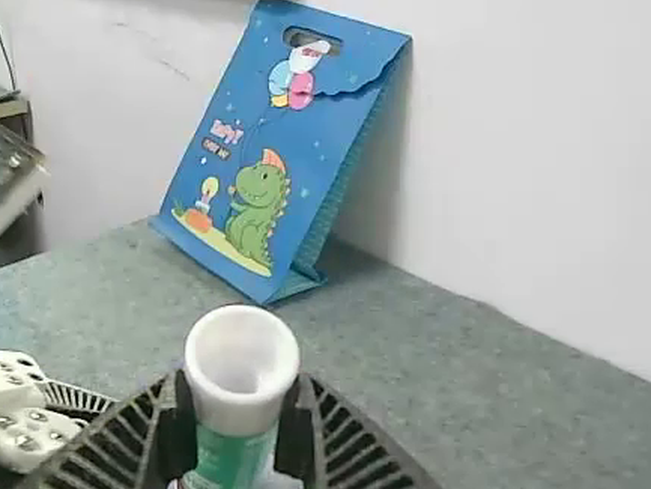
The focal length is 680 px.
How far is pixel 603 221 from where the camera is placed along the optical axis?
51.5cm

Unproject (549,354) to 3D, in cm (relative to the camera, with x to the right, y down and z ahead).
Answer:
(17.7, 8.7, 54.9)

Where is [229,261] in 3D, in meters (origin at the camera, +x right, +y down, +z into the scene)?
(-0.090, 0.016, 0.631)

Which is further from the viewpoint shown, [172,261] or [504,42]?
[172,261]

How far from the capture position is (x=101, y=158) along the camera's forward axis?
41.34 inches

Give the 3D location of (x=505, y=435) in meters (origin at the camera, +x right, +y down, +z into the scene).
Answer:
(0.122, 0.130, 0.466)

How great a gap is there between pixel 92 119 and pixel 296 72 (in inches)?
20.45

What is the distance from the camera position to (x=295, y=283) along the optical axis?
2.007 feet

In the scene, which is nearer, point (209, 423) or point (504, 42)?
point (209, 423)

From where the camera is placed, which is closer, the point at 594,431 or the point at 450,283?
the point at 594,431

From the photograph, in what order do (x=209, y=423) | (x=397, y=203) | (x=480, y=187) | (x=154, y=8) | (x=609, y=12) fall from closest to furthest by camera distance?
(x=209, y=423) → (x=609, y=12) → (x=480, y=187) → (x=397, y=203) → (x=154, y=8)

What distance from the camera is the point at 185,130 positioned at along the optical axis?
860 millimetres

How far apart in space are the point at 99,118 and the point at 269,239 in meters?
0.533

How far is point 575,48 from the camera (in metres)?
0.495

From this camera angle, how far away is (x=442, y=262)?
0.632 meters

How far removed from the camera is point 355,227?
0.701m

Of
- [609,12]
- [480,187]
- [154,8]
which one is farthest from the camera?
[154,8]

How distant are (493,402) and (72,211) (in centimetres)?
91.3

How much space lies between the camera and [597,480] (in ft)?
1.420

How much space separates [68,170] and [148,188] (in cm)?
26.0

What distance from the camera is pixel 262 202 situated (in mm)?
626

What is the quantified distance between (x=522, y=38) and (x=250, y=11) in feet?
1.009

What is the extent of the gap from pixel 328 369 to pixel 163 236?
285mm
